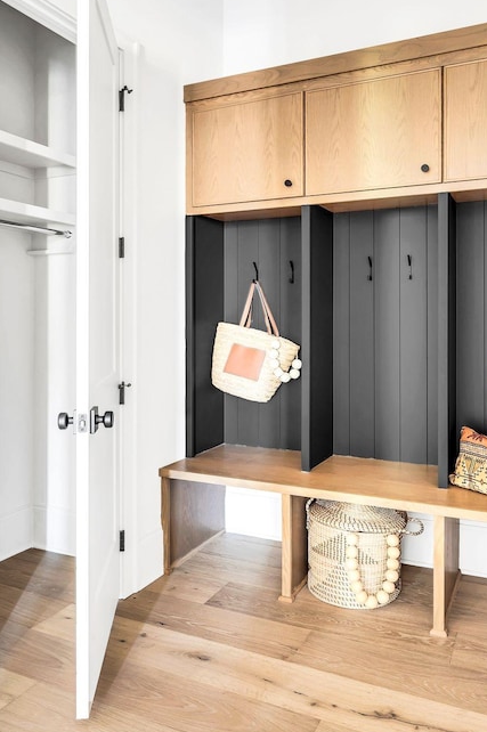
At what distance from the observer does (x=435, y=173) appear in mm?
2264

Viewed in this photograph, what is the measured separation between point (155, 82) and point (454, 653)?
2.53 m

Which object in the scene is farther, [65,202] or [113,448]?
[65,202]

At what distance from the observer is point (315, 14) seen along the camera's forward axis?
280 cm

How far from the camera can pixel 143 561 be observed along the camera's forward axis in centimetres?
270

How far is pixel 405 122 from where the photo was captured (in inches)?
90.5

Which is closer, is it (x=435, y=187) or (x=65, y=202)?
(x=435, y=187)

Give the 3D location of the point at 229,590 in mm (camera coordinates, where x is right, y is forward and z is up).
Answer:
(-52, 2664, -926)

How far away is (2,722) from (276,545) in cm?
148

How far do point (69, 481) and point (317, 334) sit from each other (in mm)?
1432

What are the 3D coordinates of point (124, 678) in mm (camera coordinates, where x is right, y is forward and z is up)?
(-372, 2082, -989)

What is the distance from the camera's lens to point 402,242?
2720mm

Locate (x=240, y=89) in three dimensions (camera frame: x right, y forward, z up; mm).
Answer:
(-16, 2642, 1231)

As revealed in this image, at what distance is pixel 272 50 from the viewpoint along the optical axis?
295 centimetres

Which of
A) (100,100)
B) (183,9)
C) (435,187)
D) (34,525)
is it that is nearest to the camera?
(100,100)

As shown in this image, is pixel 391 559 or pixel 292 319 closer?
pixel 391 559

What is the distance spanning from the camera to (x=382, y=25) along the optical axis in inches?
104

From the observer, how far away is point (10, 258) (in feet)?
9.89

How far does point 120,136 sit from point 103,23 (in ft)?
1.72

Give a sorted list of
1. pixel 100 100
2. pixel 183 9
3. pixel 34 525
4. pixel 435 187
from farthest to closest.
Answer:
pixel 34 525, pixel 183 9, pixel 435 187, pixel 100 100

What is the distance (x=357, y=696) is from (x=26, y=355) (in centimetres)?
215

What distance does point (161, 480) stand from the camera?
2.78 meters

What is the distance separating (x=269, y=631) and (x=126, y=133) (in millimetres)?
2003
